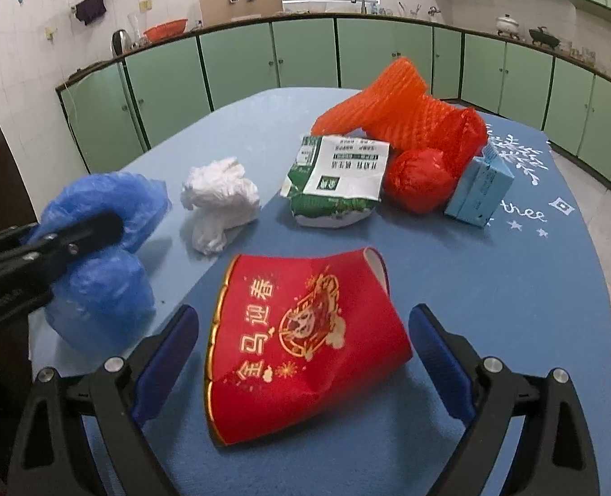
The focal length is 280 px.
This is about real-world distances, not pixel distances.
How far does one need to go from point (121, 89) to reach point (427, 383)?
1.634m

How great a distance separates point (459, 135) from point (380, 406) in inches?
6.34

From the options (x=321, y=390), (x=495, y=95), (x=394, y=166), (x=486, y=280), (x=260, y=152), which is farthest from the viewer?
(x=495, y=95)

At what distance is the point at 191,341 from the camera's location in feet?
0.343

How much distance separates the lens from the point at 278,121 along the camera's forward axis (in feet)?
1.187

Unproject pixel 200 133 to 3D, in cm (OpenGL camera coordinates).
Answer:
(-15.8, 17.1, -36.8)

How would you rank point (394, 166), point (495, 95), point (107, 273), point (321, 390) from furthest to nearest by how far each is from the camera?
point (495, 95)
point (394, 166)
point (107, 273)
point (321, 390)

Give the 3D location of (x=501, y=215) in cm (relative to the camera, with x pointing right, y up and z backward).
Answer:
(15.9, 2.4, -18.1)

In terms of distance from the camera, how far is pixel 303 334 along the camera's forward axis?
103 mm

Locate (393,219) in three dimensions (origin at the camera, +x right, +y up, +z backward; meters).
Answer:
(0.062, 0.020, -0.187)

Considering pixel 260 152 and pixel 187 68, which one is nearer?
pixel 260 152

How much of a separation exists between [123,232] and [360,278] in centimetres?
12.2

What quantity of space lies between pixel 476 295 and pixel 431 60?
237.9 centimetres

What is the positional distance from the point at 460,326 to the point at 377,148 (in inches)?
5.07

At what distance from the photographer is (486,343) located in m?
0.113

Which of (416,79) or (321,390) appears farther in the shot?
(416,79)

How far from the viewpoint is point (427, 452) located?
3.25 inches

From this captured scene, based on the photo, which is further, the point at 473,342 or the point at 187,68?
the point at 187,68

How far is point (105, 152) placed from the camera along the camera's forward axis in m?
1.203

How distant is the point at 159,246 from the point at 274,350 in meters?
0.138

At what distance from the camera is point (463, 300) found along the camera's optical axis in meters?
0.134

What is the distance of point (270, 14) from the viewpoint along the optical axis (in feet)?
4.187

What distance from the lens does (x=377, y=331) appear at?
0.089 metres
